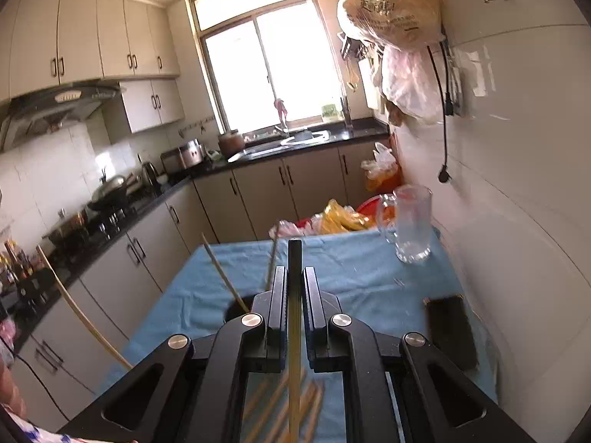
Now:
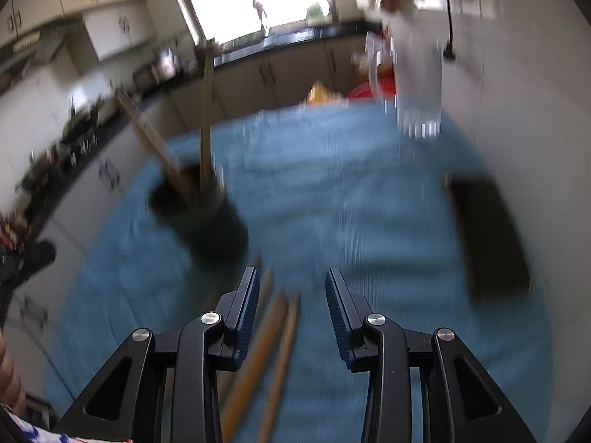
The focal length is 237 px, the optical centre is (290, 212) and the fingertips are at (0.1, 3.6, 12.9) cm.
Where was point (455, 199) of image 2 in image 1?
[429, 314]
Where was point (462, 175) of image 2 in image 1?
[438, 297]
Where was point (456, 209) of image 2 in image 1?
[429, 322]
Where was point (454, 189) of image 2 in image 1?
[430, 308]
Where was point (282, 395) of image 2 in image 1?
[311, 438]
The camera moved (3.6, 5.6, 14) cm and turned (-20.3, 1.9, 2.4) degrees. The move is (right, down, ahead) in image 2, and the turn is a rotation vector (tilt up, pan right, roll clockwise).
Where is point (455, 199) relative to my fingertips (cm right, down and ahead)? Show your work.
Same point in image 1: (429, 314)
Lens distortion: too large to triangulate
Depth ≈ 22.3 cm
Right of the camera ≈ 18.9 cm
Down from the camera ≈ -1.5 cm
Offset = (right, down, depth) - fingertips = (18.9, -1.5, 22.3) - (0.1, 3.6, 12.9) = (18.8, -5.1, 9.4) cm
Is that point where the fingertips would close? no
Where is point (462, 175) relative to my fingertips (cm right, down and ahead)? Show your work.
Same point in image 1: (438, 297)
Lens distortion: noticeable, but triangulation still works here
With the camera's turn undone = (438, 297) rotated by (20.3, -1.9, -2.4) degrees = (421, 203)
Parallax in x = 421 - 462 = -41 px
Pixels from centre = 421 - 290 = 131 px
Depth = (focal length * move right - pixels from centre * move ahead) / parallax = (237 * 3.6 - 131 * 14) / (-41) = (853.2 - 1834) / (-41) = -980.8 / (-41) = 23.9 cm
Right of the camera ≈ 21.8 cm
Down from the camera ≈ -4.7 cm
Offset = (right, down, depth) - fingertips = (21.8, -4.7, 23.9) - (0.1, 3.6, 12.9) = (21.7, -8.3, 11.0) cm
Is that point where the fingertips would close? no
